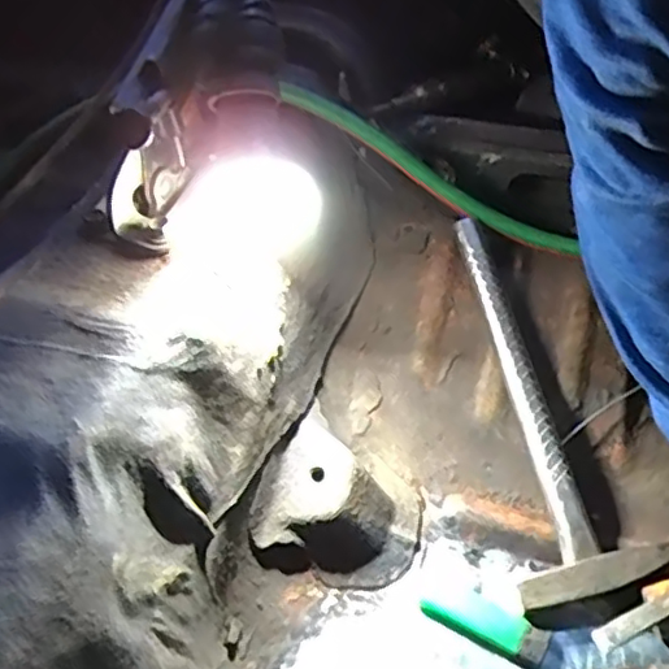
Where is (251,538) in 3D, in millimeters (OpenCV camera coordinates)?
(-49, 120, 453)

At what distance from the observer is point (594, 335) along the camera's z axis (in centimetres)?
54.7

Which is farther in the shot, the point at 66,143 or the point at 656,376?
the point at 66,143

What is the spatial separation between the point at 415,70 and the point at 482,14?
4.71 inches

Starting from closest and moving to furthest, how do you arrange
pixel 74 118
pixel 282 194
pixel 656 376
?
pixel 656 376, pixel 282 194, pixel 74 118

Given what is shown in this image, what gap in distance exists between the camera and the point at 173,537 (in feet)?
1.244

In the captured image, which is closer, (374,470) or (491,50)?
(374,470)

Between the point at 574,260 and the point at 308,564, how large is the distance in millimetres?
307

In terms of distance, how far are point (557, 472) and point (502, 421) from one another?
0.063m

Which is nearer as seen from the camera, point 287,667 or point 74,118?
point 287,667

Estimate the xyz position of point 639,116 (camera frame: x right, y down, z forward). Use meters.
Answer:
(0.124, -0.088, 0.291)

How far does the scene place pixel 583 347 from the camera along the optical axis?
0.543 meters

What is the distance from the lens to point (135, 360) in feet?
1.207

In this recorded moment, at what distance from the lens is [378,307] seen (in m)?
0.572

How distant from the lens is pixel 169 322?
0.390 metres

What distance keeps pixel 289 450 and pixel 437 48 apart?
1.562ft

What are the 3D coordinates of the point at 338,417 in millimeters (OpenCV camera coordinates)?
(3, 59, 535)

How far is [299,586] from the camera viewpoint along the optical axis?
0.473 meters

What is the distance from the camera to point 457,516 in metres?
0.512

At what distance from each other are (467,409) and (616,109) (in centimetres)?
28.7

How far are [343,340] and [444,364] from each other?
0.078 meters

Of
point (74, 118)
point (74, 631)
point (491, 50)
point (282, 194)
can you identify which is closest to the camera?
point (74, 631)

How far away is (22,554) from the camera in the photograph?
12.18 inches
